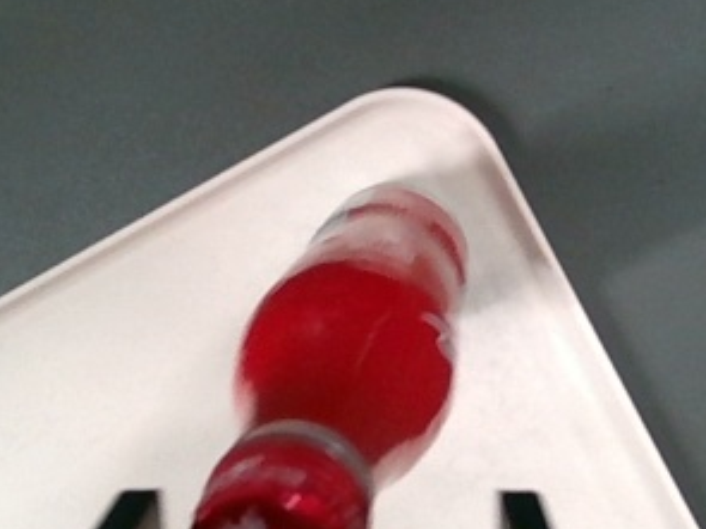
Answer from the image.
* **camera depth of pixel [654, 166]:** 29.8cm.
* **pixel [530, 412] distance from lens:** 32.2cm.
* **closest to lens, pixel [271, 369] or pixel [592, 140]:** Pixel [271, 369].
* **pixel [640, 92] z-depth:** 29.3cm.
